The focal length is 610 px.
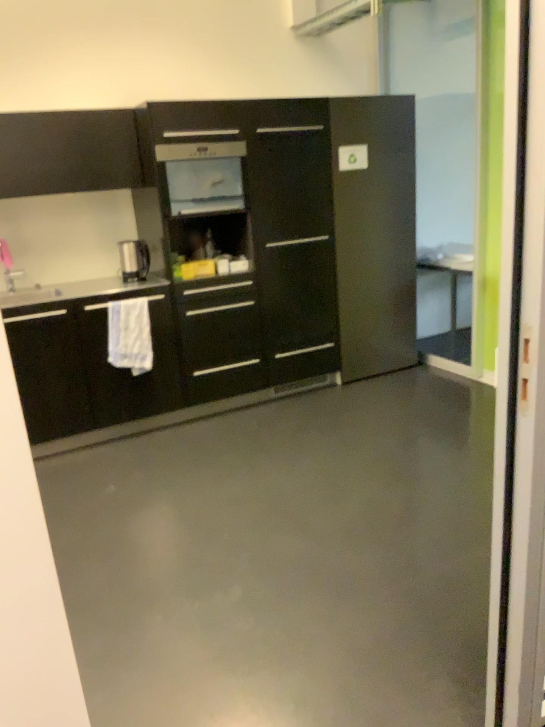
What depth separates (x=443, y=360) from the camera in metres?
4.37

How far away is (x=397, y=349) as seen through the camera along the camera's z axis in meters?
4.43

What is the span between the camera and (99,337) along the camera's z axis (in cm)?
344

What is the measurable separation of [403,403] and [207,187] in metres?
1.77

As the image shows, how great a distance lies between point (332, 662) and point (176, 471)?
4.91 ft

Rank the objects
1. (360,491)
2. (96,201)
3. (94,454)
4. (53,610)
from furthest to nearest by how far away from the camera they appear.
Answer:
(96,201) > (94,454) > (360,491) > (53,610)

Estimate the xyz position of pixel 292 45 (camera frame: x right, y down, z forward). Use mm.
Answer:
(146, -2138, 4207)

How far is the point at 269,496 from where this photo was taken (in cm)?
284

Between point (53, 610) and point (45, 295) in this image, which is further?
point (45, 295)

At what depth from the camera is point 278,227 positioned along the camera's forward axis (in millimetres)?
3812

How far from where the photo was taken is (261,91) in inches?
163

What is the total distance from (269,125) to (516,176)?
2.74m

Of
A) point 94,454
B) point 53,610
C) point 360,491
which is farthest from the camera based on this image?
point 94,454

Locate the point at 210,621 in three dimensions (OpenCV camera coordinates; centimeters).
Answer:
(-21, 90, 206)

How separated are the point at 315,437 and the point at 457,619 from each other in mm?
1550

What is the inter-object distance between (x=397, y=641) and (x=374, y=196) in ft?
9.59

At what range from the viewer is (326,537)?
8.16 ft

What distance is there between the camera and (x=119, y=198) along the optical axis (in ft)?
12.9

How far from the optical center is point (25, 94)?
354 centimetres

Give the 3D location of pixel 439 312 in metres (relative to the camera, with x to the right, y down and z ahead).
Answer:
(1.25, -0.32, 4.52)

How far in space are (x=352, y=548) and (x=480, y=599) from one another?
0.52m

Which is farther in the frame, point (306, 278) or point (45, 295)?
point (306, 278)

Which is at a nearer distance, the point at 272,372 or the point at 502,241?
the point at 502,241
